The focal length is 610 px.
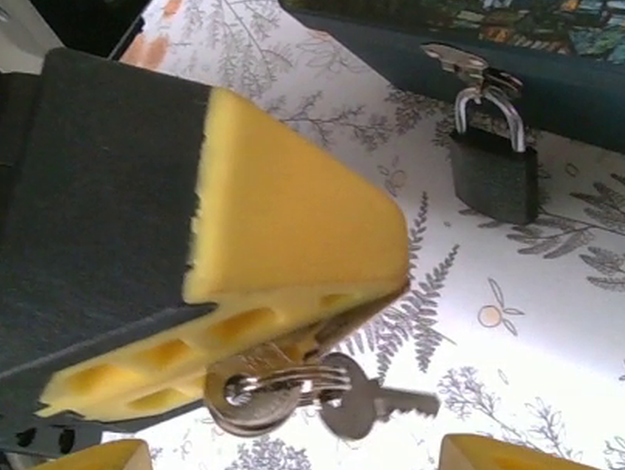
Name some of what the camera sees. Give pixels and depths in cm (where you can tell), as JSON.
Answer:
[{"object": "ring", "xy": [314, 376]}, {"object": "small dark padlock", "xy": [495, 165], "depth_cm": 20.2}]

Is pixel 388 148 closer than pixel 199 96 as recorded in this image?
No

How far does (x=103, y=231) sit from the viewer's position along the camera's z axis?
0.085 m

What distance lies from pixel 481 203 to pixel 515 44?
7.7cm

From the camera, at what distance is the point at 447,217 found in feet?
0.788

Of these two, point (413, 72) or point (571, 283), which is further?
point (413, 72)

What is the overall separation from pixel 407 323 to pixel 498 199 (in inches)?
2.40

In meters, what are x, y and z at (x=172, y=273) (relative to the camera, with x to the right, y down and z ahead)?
(-0.019, 0.005, 0.081)

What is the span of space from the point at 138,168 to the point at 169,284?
1.9 cm

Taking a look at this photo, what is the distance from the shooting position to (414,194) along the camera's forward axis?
9.97 inches

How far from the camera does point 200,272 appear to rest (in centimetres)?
8.1

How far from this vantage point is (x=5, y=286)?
8.3 centimetres

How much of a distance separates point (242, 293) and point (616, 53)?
0.105m

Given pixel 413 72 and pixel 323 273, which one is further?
pixel 413 72

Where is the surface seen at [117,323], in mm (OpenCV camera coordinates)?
(-26, 12, 79)

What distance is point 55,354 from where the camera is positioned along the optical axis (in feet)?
0.257

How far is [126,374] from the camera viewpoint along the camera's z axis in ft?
0.310

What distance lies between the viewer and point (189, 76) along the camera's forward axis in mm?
398
